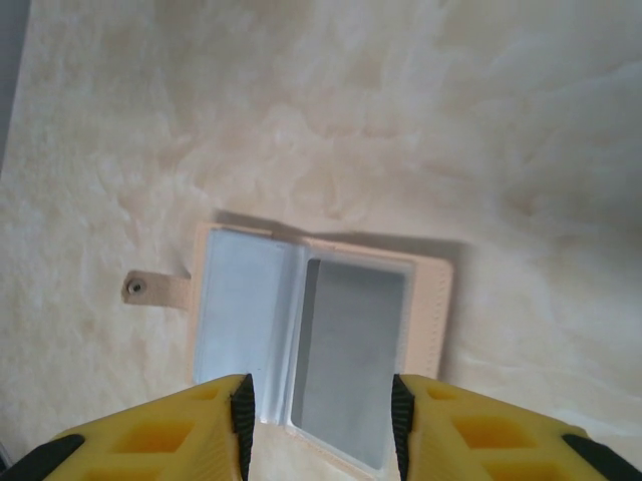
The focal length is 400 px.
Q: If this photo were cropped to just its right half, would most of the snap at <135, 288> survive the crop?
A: No
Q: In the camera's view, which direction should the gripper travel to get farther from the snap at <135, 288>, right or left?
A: Right
